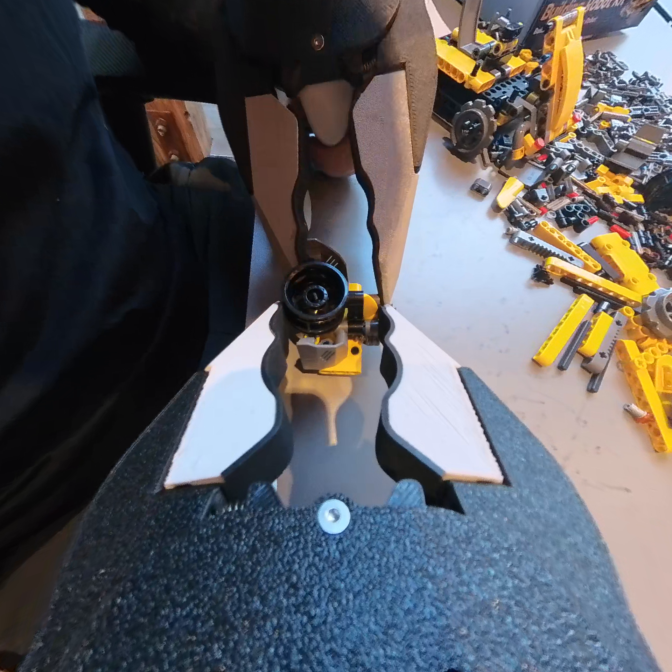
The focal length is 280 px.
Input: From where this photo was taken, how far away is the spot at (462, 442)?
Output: around 7.0cm
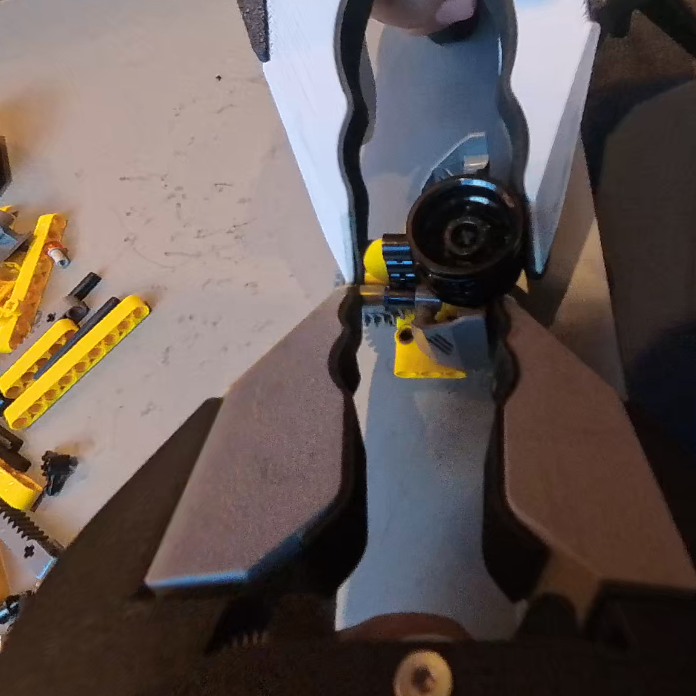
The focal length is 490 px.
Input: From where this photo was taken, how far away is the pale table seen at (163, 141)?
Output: around 26.6cm
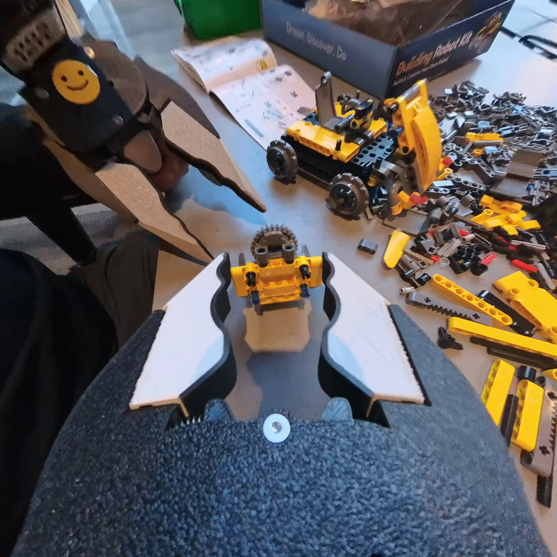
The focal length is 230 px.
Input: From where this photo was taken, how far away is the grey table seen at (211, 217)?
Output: around 23.5cm
